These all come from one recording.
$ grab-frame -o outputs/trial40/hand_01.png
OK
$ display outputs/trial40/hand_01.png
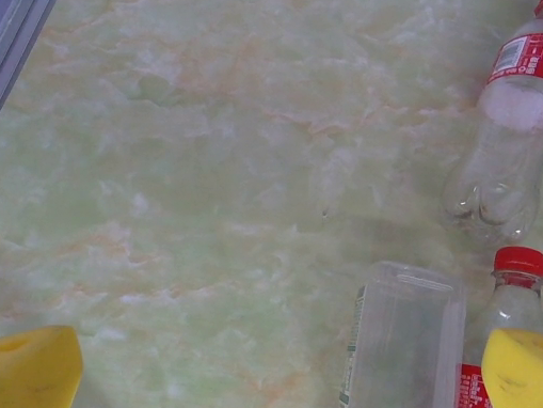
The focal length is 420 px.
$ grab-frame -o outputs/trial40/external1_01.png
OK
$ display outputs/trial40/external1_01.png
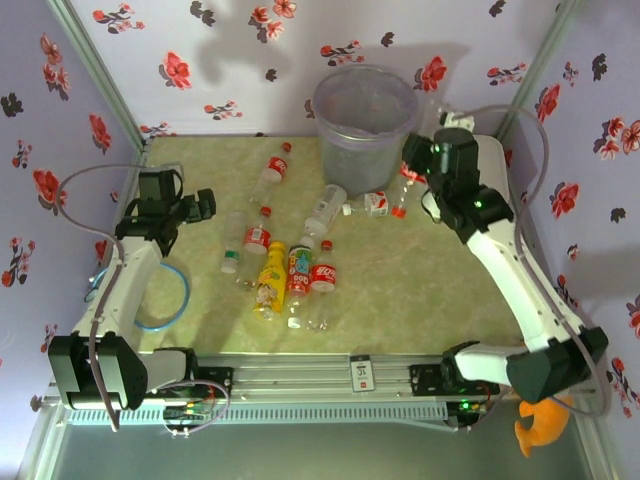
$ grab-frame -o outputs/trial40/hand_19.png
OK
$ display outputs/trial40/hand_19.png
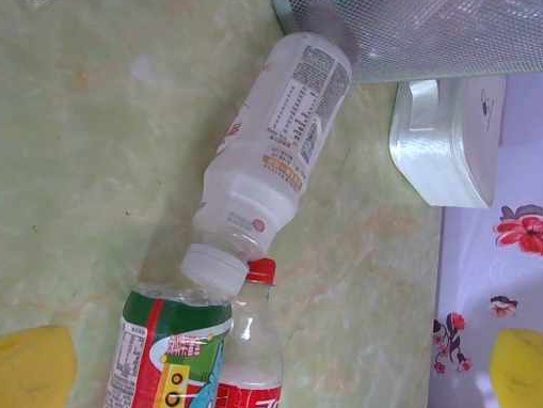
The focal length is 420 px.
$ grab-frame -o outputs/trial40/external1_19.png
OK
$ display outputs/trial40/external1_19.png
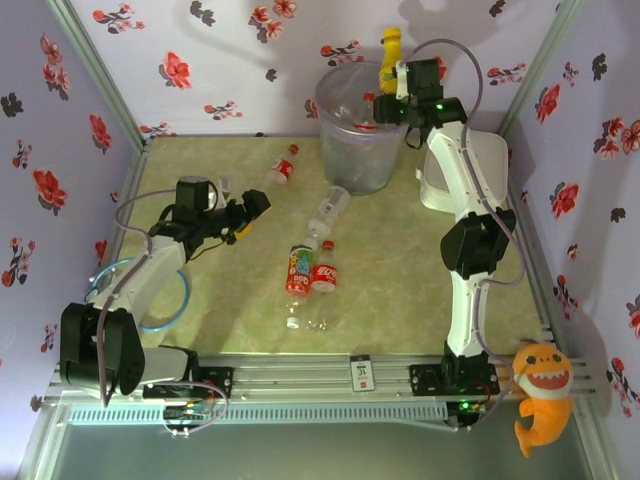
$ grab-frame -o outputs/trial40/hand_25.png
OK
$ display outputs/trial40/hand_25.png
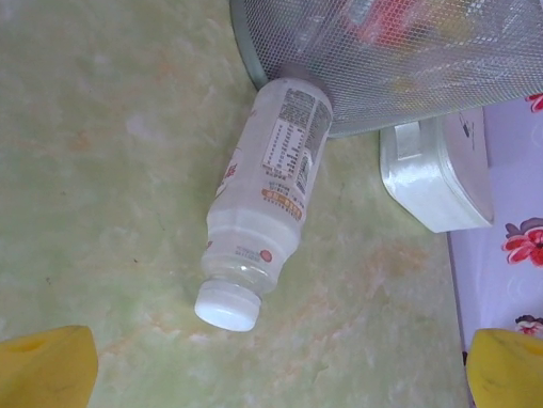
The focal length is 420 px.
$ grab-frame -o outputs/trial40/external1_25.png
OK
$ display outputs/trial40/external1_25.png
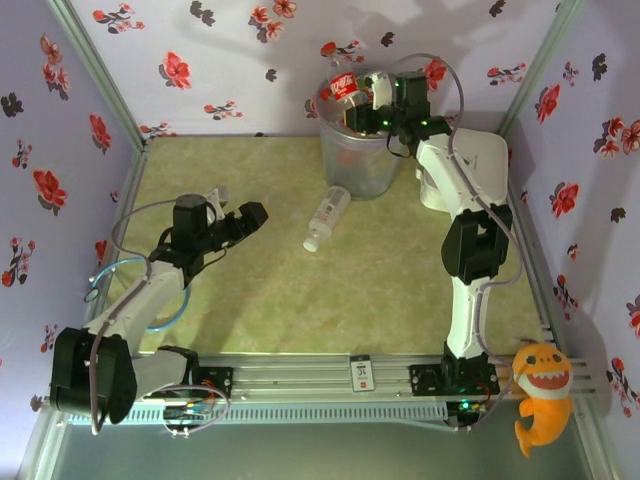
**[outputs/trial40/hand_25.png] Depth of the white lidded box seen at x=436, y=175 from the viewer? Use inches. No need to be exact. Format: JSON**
{"answer_in": 21}

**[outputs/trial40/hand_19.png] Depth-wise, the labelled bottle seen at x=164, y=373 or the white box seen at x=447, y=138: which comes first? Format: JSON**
{"answer": "labelled bottle"}

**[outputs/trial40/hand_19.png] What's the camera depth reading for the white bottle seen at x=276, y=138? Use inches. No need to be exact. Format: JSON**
{"answer_in": 11}

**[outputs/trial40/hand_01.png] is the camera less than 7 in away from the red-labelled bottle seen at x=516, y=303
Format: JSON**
{"answer": false}

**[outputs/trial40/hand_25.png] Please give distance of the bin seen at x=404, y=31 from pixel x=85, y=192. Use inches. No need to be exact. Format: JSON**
{"answer_in": 10}

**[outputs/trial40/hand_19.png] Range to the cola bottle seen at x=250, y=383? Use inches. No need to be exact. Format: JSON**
{"answer_in": 11}

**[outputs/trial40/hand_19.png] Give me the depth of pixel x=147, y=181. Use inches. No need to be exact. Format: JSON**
{"answer_in": 10}

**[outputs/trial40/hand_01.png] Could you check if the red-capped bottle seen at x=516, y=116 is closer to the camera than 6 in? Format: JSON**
{"answer": false}

